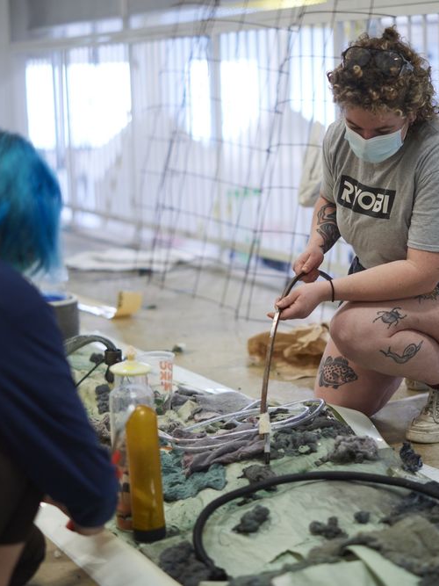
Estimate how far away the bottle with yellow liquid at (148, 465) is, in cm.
184.5
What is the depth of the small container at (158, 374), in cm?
276.0
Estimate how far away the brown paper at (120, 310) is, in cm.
398.6
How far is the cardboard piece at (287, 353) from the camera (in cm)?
318.8
